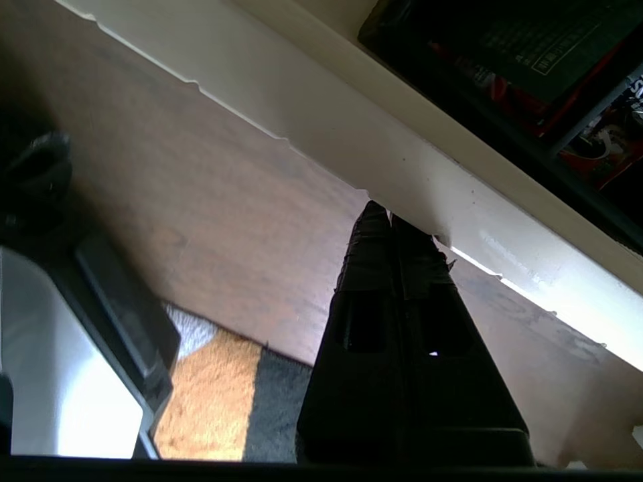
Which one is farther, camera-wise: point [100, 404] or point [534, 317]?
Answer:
Point [534, 317].
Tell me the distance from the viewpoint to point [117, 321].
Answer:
Roughly 0.328m.
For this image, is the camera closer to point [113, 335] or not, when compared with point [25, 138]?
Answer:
Yes.
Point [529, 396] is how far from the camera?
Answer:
Roughly 0.647m.
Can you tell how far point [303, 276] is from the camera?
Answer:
Roughly 0.558m.
